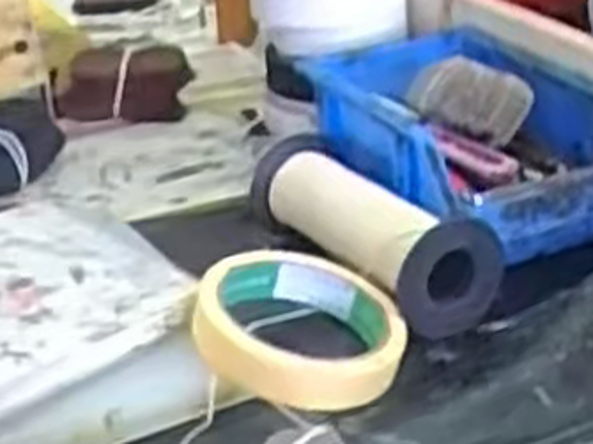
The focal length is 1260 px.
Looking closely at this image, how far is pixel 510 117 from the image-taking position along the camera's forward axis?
2.268ft

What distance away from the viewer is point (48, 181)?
0.795 metres

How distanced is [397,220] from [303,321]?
7.6 centimetres

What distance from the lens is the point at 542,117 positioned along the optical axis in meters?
0.711

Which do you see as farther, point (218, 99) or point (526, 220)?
point (218, 99)

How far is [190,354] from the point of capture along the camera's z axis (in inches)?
22.35

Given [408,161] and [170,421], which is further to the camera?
[408,161]

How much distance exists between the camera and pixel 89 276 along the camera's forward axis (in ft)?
2.001

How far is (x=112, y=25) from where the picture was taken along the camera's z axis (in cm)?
119.2

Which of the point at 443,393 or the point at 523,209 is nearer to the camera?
the point at 443,393

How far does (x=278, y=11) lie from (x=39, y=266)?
0.351m

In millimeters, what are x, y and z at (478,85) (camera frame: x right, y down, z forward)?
(100, -75, 703)

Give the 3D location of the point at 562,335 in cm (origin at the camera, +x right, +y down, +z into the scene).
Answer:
(12.4, 5.3, 59.6)

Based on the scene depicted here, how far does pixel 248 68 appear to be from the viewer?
3.433 ft

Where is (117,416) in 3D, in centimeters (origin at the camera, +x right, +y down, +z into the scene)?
(-7.7, 8.4, 53.9)

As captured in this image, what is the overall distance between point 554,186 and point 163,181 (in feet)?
0.856

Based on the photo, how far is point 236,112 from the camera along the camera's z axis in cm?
91.4

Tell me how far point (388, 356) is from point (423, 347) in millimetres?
40

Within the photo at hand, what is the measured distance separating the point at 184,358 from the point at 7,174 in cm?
27.4

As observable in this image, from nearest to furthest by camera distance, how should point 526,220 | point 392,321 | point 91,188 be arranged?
point 392,321, point 526,220, point 91,188

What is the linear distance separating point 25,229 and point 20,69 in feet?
0.846

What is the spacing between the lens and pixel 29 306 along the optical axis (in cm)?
58.7

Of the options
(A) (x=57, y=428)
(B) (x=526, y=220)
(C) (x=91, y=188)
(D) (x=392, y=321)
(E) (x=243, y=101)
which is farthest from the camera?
(E) (x=243, y=101)
